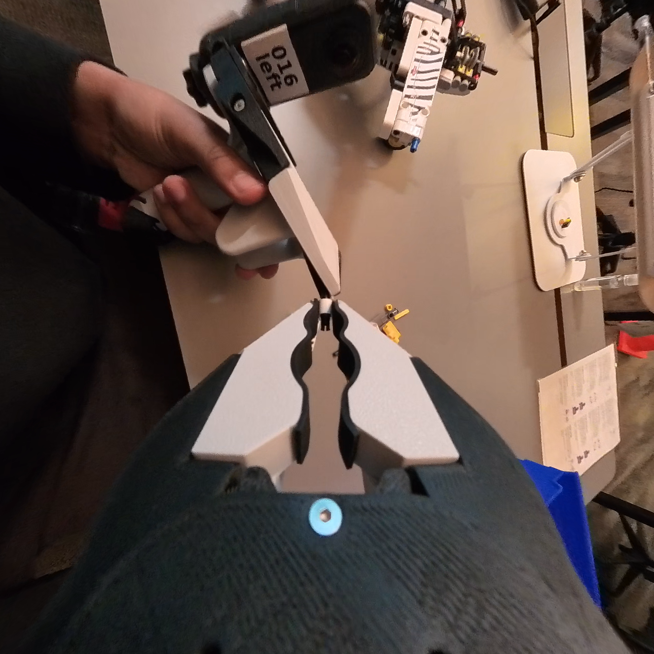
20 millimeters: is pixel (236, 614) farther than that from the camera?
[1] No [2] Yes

[2] Yes

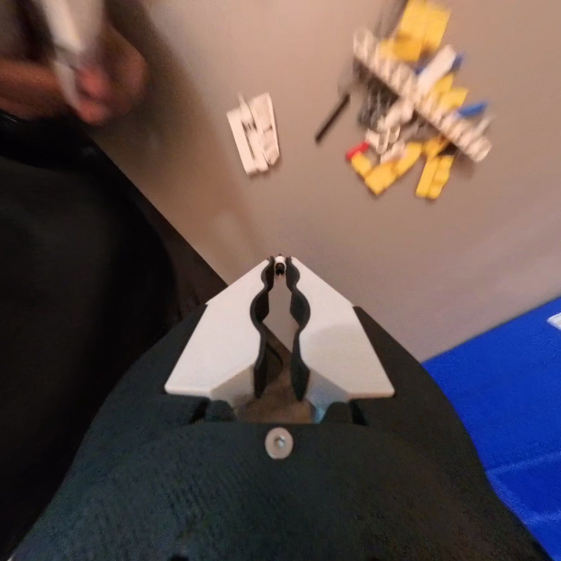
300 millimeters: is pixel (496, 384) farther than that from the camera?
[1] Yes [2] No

[2] No

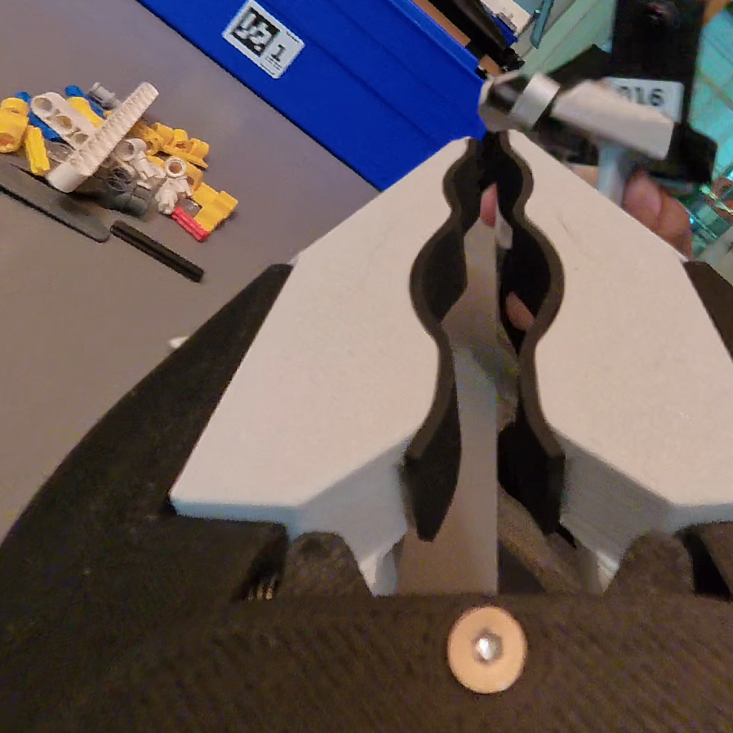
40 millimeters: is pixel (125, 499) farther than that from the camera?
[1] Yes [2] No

[1] Yes

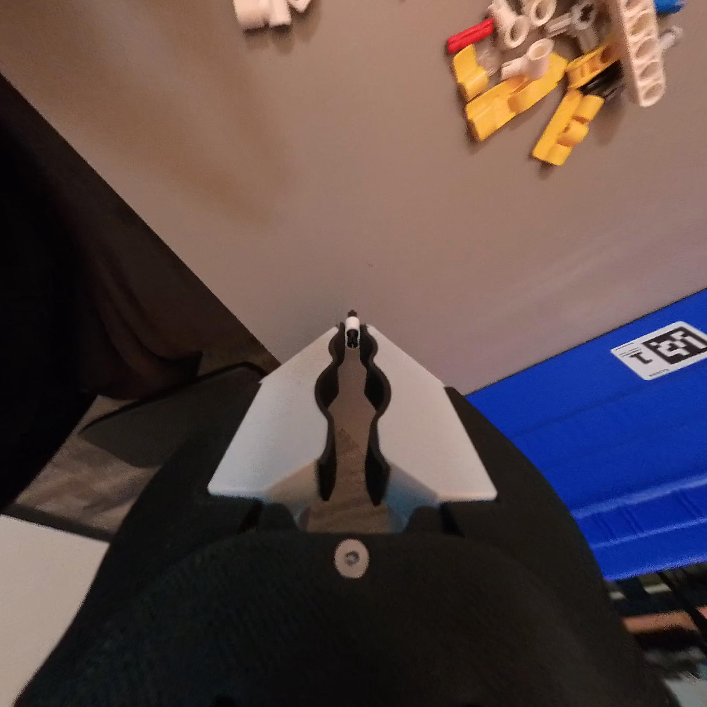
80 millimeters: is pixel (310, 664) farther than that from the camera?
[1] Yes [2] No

[2] No

